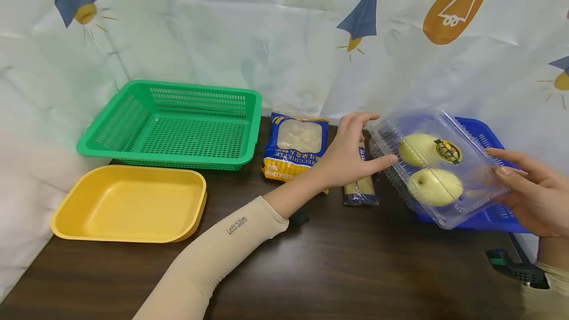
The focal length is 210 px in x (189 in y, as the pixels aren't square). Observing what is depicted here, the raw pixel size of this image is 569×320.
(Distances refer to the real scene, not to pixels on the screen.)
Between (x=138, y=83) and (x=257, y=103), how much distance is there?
0.31m

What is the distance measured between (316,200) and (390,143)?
0.794ft

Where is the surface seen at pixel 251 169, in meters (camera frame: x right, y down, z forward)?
(-0.110, 0.028, 0.540)

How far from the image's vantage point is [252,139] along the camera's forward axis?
465 millimetres

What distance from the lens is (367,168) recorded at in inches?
13.08

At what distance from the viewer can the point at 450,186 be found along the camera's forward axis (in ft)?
1.10

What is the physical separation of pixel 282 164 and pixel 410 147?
27.7cm

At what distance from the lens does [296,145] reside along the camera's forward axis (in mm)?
559

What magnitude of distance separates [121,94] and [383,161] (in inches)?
24.33

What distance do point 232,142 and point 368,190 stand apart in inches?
15.43

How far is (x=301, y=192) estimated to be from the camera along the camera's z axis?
33.1 cm

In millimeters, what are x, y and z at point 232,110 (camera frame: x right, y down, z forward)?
(-182, -165, 619)

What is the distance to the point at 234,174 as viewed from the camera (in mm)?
528

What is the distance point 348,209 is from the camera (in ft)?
1.71

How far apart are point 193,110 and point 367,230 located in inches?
24.07

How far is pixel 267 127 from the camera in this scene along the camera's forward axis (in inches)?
24.01

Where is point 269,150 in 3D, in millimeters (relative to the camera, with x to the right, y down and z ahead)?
(-59, -28, 523)

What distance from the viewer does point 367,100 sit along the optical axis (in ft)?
2.01
